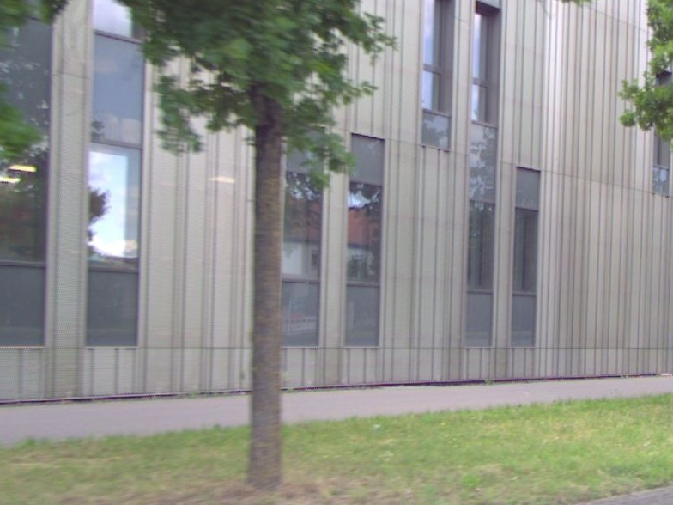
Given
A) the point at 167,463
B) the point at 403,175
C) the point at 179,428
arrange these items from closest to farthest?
the point at 167,463 < the point at 179,428 < the point at 403,175

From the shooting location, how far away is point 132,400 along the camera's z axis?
1242 cm

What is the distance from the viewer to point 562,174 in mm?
18454

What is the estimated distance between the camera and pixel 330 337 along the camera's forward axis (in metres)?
14.9

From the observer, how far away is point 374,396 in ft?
45.1

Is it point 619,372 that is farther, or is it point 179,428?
point 619,372

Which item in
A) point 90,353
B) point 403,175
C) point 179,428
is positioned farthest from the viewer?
point 403,175

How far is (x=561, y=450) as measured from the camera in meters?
8.75

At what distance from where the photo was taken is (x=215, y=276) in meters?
13.7

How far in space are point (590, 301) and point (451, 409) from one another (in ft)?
26.7

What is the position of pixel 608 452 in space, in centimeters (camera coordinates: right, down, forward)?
(278, 196, 838)

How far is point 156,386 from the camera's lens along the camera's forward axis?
43.0 ft

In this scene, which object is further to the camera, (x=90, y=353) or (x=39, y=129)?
(x=90, y=353)

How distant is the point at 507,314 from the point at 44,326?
9.12 meters

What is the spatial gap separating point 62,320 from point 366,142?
6068 mm

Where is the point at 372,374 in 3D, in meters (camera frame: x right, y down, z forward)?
(0.68, 2.12, 15.37)

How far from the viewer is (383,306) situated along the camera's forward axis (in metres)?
15.6

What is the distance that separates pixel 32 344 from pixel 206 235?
3.00m

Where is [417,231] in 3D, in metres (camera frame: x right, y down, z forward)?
(1.56, -0.37, 16.06)

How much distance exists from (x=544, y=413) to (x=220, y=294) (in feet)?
17.7

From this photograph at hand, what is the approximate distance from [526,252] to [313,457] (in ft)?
36.0

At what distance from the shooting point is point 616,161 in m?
19.5

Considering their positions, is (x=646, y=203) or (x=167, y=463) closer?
(x=167, y=463)
